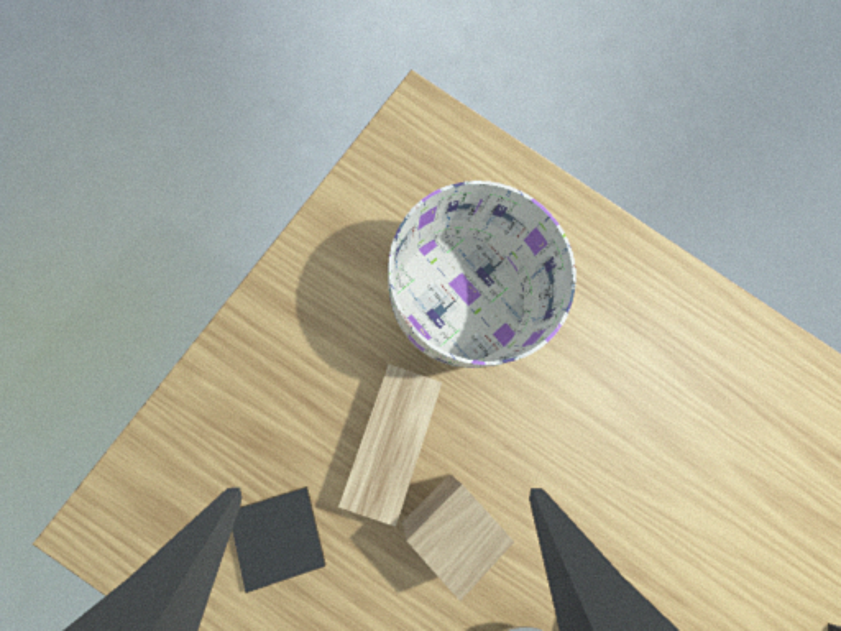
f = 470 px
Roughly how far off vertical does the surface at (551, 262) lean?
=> 3°
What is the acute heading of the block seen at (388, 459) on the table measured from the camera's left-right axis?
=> 71°
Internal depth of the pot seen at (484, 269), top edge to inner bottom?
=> 9 centimetres
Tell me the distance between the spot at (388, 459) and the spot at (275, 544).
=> 11 centimetres
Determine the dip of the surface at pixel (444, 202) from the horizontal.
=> 88°
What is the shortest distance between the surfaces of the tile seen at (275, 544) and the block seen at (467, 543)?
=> 7 centimetres
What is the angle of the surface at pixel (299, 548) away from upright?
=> 90°
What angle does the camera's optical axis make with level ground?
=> 78°
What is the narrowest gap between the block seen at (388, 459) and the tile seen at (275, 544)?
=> 2 centimetres
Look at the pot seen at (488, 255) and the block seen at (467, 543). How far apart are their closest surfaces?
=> 8 centimetres
